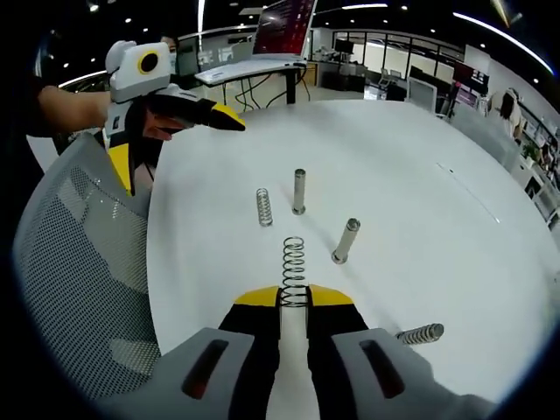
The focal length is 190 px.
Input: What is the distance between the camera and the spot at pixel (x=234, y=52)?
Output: Maybe 369.8 centimetres.
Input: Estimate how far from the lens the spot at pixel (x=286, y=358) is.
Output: The camera is 11.6 centimetres from the spot at pixel (x=286, y=358).
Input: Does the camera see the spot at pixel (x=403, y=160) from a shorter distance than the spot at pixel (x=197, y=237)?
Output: No
